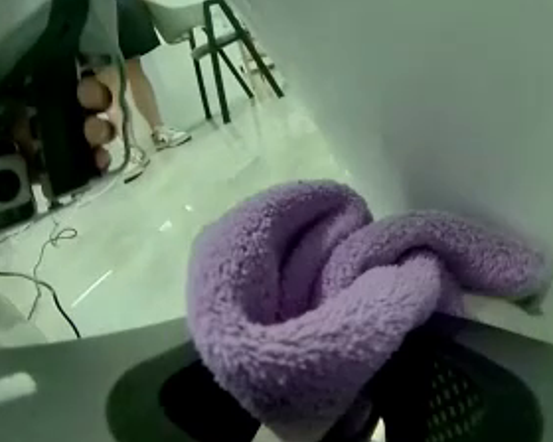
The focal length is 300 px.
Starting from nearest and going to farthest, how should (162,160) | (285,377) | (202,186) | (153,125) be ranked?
(285,377), (202,186), (162,160), (153,125)

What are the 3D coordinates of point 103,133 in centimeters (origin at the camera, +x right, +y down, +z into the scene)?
(-8.3, -3.8, 13.1)

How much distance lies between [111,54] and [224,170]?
83.7cm

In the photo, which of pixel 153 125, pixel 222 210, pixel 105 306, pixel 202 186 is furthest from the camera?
pixel 153 125

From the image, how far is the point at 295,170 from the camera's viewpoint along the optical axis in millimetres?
733

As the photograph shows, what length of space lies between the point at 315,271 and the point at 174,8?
5.327 ft

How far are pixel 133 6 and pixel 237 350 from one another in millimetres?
1682

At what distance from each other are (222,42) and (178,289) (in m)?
1.386

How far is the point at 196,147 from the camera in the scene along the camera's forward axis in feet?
4.516

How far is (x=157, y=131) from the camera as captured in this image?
169.9cm

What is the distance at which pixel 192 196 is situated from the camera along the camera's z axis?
0.870 metres

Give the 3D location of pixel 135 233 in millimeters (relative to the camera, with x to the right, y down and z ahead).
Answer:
(-388, 44, 817)

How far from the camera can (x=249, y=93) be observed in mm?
1992

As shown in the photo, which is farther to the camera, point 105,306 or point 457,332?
point 105,306

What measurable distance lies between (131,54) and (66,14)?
5.153 ft

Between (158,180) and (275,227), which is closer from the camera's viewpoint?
(275,227)

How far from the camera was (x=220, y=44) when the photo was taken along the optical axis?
1.431 meters

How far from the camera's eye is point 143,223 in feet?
2.778

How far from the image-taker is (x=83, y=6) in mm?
79

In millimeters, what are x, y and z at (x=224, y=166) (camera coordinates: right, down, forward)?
(-173, -173, 969)

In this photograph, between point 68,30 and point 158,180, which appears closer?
point 68,30

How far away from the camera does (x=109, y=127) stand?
5.23 inches

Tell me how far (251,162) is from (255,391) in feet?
2.841
